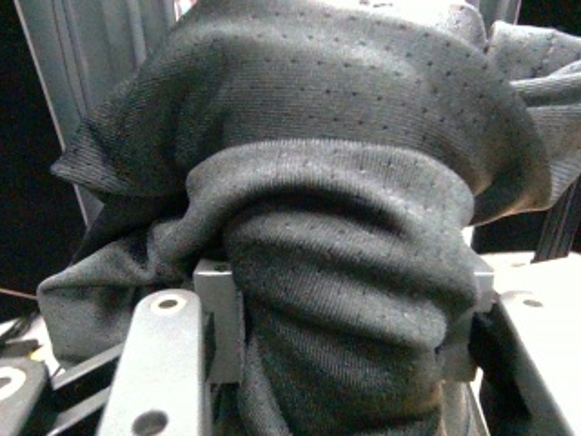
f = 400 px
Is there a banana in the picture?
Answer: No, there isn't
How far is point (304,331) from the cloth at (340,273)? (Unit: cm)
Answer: 1.3 centimetres
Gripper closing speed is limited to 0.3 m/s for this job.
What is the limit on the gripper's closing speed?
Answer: 0.3 m/s
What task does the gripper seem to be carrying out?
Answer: Picking up or handling fabric
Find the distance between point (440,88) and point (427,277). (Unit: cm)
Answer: 3.4 centimetres
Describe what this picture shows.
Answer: A close-up view shows a bunched, dark grey fabric with small perforations held between the metal jaws of a gripper.
